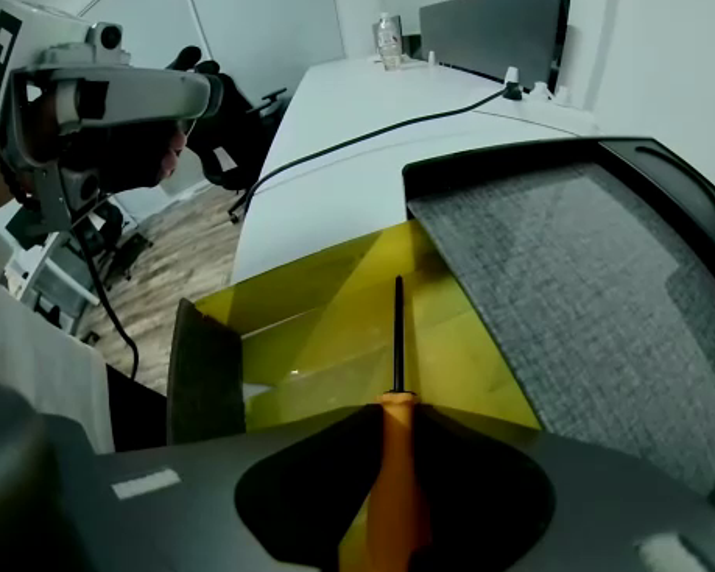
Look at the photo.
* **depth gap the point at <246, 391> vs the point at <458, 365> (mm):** 25
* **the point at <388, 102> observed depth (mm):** 427
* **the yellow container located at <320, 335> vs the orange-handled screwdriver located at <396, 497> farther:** yellow container
